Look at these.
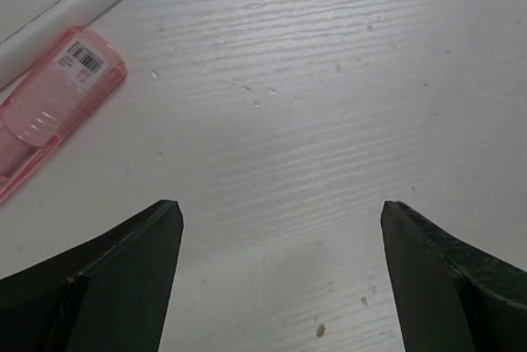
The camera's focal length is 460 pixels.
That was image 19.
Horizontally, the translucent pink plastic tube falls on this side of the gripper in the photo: left
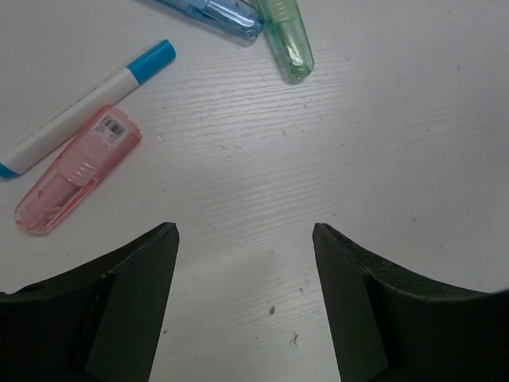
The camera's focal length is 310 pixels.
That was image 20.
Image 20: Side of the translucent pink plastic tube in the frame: left.
